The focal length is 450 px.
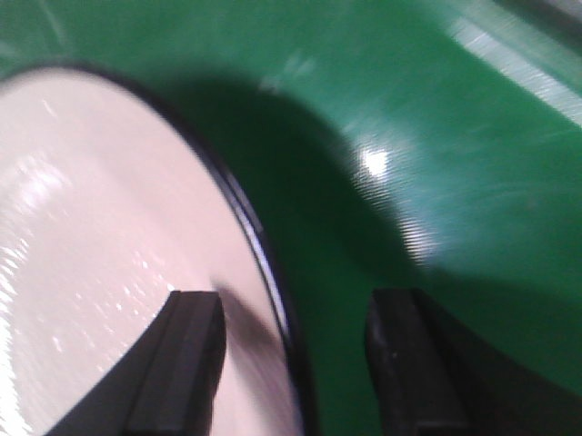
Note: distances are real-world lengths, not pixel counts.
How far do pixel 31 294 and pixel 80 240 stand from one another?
0.127ft

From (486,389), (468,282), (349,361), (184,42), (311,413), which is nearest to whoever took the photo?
(486,389)

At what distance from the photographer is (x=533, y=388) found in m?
0.073

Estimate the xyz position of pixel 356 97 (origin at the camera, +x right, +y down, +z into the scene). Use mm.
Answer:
(22, -37, 155)

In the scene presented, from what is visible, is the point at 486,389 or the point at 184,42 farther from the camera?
the point at 184,42

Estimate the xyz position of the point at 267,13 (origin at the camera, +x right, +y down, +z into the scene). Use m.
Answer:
(-0.009, -0.071, 0.167)

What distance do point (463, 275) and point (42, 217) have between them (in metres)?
0.155

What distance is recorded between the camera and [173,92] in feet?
0.632

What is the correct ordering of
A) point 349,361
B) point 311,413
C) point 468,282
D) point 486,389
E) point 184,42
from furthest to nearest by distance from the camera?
point 184,42 → point 349,361 → point 468,282 → point 311,413 → point 486,389

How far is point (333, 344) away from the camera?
0.163 meters

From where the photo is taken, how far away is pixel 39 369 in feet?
0.620

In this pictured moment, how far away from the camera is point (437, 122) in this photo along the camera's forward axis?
0.142 meters

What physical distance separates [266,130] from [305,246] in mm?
47

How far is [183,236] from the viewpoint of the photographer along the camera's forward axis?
0.145m

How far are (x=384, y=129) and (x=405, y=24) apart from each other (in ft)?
0.111

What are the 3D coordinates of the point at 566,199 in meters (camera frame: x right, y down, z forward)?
(0.076, -0.001, 0.126)

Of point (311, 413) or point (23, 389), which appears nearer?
point (311, 413)

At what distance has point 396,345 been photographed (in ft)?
0.291

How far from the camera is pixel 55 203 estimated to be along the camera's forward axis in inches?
6.86

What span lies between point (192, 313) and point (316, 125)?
8.8 centimetres

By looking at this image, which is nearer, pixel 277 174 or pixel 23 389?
pixel 277 174

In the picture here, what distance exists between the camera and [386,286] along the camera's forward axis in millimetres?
151

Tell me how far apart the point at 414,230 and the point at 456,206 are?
1.5 centimetres
